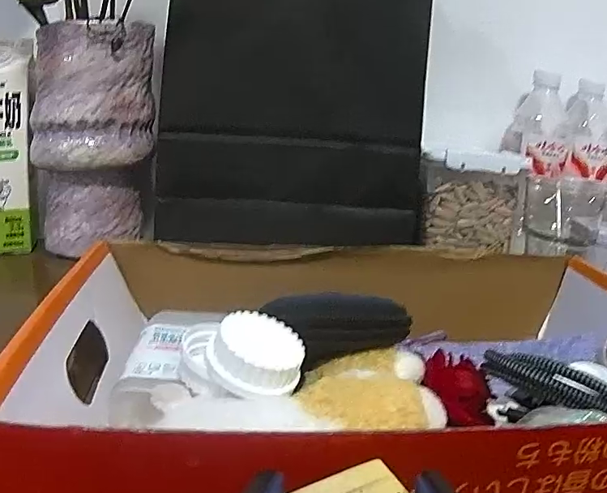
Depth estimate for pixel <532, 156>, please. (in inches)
25.3 in

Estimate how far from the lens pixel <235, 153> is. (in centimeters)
58.9 cm

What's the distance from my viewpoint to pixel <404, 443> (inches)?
7.0 in

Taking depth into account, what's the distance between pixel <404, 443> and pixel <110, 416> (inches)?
5.7 in

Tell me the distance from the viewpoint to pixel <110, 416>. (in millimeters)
259 mm

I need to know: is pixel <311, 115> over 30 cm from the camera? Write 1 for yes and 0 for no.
1

